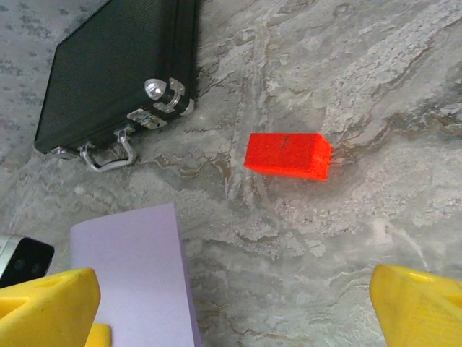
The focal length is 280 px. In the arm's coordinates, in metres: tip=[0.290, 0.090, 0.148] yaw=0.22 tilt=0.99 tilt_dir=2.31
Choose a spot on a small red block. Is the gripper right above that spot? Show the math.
Small red block: at (299, 155)
Going straight down, the gripper lands at: (351, 279)
Error right in the image: about -0.013 m
Error up in the image: about 0.085 m
Image right, in the arm's axes = (cos(yaw), sin(yaw)) = (cos(0.22), sin(0.22)) = (0.976, 0.218)
Image up, in the arm's axes = (-sin(yaw), cos(yaw)) = (-0.218, 0.976)
Move = error right * image right + error up * image up = -0.013 * (0.976, 0.218) + 0.085 * (-0.218, 0.976) = (-0.031, 0.080) m
New position = tip + move = (0.290, 0.090) + (-0.031, 0.080) = (0.259, 0.170) m
Distance to move = sqrt((-0.031)^2 + 0.080^2) = 0.086 m
Lined up (within 0.02 m)? 0.086 >= 0.02, so no
